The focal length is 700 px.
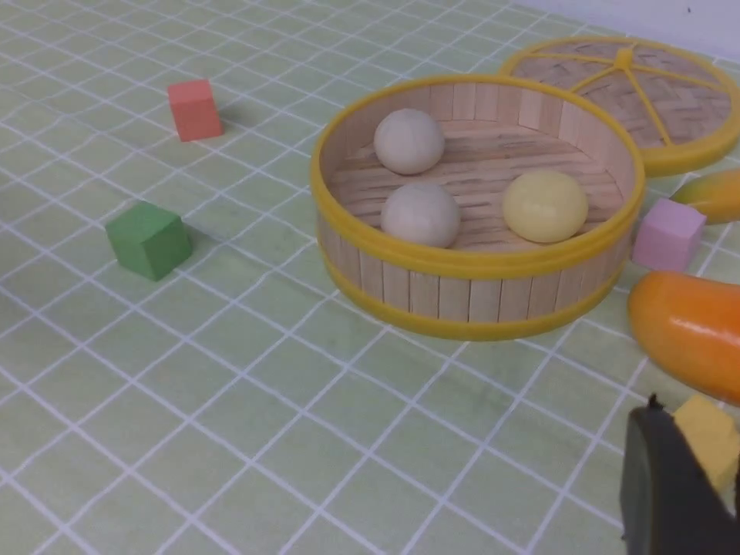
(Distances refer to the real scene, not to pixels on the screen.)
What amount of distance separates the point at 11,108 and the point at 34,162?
0.340 ft

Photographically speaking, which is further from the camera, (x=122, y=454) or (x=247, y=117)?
(x=247, y=117)

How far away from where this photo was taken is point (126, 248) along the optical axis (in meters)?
0.479

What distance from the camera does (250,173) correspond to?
573 mm

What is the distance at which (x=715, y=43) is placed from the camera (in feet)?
2.282

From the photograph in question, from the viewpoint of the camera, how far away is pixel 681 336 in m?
0.373

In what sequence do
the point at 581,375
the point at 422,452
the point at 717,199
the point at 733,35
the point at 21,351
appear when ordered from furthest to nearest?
the point at 733,35 → the point at 717,199 → the point at 21,351 → the point at 581,375 → the point at 422,452

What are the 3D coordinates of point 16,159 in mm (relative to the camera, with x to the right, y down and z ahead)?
(-288, -96, 605)

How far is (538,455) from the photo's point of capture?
1.202ft

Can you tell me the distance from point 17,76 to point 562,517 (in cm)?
65.3

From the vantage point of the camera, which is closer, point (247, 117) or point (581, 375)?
point (581, 375)

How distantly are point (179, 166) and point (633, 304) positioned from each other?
0.373 metres

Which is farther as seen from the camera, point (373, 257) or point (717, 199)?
point (717, 199)

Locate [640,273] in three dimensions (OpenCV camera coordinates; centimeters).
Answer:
(18.4, -0.3, 46.3)

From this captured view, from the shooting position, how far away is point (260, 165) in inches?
22.81

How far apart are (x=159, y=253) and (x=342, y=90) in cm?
26.8

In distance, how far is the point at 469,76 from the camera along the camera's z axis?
0.538 meters

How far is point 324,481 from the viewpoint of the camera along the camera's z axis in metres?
0.365

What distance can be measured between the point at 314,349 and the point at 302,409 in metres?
0.045

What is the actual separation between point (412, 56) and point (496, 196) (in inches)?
10.72

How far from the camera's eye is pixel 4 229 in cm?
53.8

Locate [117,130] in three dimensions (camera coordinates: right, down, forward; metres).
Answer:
(-0.216, -0.127, 0.630)

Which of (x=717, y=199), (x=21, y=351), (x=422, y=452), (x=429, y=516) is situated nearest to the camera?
(x=429, y=516)
